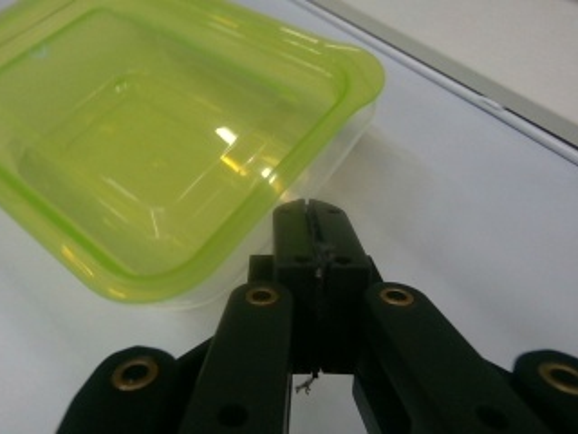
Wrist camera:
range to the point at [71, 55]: 20 cm
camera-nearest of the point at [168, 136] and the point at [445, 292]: The point at [445, 292]
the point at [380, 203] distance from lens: 16 cm
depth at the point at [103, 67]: 20 cm
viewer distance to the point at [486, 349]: 13 cm
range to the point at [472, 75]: 18 cm
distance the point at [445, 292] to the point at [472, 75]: 10 cm
